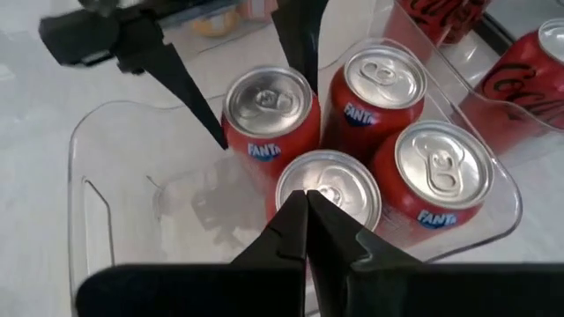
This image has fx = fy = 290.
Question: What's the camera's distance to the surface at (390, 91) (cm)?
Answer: 18.4 cm

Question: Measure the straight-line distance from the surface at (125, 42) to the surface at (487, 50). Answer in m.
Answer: 0.449 m

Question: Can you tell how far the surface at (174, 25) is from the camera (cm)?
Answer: 16.1 cm

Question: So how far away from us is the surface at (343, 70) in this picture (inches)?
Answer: 7.6 in

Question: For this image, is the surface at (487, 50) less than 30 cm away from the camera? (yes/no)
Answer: no

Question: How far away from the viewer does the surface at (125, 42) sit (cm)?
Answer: 14.3 cm

